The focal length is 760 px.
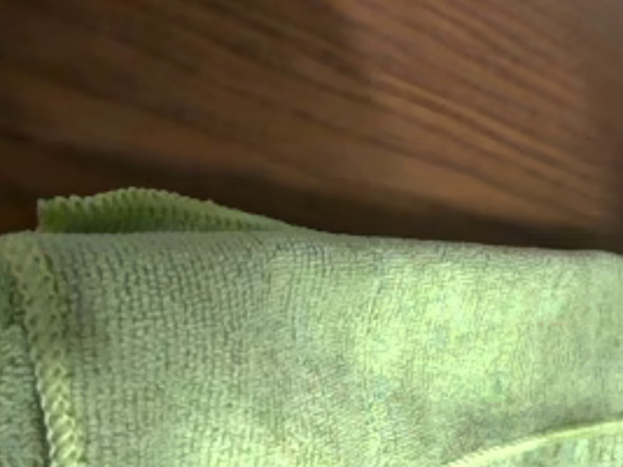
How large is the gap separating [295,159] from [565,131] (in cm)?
11.7

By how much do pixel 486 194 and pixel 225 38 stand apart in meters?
0.096

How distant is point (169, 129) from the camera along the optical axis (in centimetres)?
15.9

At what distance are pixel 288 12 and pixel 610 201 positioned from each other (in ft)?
0.511

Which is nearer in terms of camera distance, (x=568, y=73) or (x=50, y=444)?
(x=50, y=444)

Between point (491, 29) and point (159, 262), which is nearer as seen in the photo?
point (159, 262)

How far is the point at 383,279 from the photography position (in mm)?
174

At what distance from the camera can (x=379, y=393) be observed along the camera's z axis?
7.05 inches

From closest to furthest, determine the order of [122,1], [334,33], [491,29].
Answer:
[122,1]
[334,33]
[491,29]

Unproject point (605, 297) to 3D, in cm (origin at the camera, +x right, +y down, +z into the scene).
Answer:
(9.4, 2.0, 23.1)

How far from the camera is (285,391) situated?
159 millimetres

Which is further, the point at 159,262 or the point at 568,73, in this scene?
the point at 568,73

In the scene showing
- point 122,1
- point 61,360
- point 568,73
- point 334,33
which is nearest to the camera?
point 61,360

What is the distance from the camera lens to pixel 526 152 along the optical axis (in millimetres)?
236

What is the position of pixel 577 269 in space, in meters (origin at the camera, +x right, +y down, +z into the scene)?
(0.081, 0.011, 0.222)

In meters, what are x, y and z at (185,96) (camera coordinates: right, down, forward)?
(-0.024, -0.027, 0.161)

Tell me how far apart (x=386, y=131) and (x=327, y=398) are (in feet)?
0.232

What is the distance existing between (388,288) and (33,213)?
0.075 metres

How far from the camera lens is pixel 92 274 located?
0.436 feet

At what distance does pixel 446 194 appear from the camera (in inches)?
8.40

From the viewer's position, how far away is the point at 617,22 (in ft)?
0.885

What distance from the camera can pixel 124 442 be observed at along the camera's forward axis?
0.137 meters

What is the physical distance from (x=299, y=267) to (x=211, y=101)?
3.9 cm
